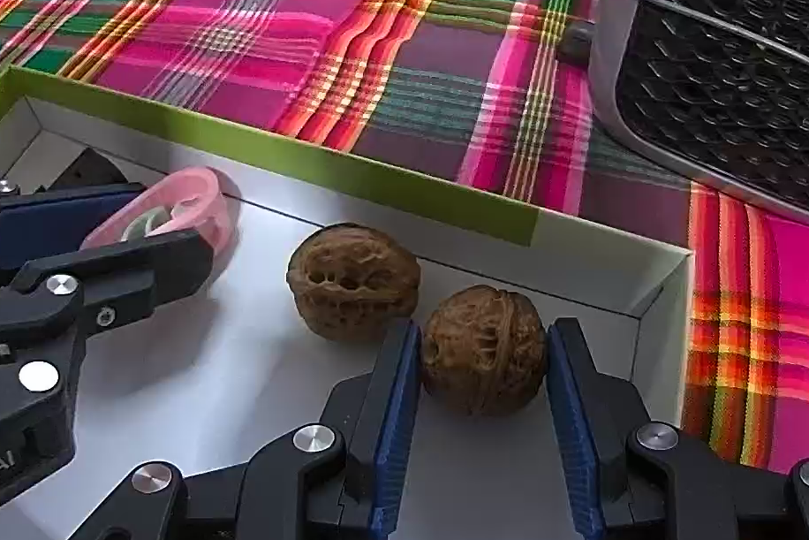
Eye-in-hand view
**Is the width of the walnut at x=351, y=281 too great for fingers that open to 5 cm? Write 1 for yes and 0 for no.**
0

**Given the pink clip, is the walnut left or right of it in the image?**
right

